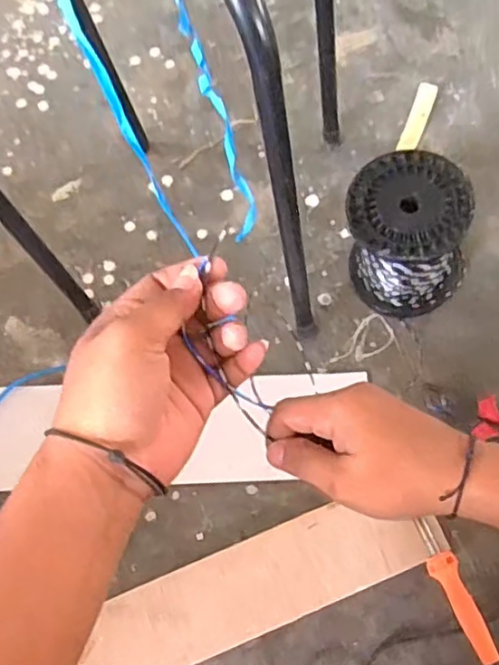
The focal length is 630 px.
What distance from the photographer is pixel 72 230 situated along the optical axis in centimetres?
85.1

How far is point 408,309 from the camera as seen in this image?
71.9cm

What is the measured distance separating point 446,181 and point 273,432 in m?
0.396

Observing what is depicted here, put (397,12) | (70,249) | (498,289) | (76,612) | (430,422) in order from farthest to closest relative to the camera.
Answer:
(397,12) → (70,249) → (498,289) → (430,422) → (76,612)

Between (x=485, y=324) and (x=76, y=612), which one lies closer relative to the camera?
(x=76, y=612)

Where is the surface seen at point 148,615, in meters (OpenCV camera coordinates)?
(-0.101, 0.284, 0.612)

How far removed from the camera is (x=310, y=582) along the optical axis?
601 millimetres

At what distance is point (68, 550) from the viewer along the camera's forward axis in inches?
11.13

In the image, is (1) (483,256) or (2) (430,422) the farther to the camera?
(1) (483,256)

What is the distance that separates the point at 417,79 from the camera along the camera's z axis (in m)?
0.876

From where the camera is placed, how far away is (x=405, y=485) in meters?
0.324

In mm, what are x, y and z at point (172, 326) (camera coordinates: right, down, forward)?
(-38, -1, 341)

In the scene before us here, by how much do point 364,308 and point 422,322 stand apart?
7.0cm

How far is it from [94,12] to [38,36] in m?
0.084

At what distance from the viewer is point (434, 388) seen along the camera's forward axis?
669 mm

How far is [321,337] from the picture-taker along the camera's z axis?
735 mm

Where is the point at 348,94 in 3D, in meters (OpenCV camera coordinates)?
(0.135, -0.300, 0.885)

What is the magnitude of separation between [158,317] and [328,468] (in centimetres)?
11.9

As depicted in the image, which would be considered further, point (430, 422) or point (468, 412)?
point (468, 412)

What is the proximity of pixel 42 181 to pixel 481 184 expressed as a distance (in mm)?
550

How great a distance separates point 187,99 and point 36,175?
21.7cm

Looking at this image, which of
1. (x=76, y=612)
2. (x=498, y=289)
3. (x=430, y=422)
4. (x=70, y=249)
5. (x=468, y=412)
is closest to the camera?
(x=76, y=612)

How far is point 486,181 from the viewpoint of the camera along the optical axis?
2.578ft
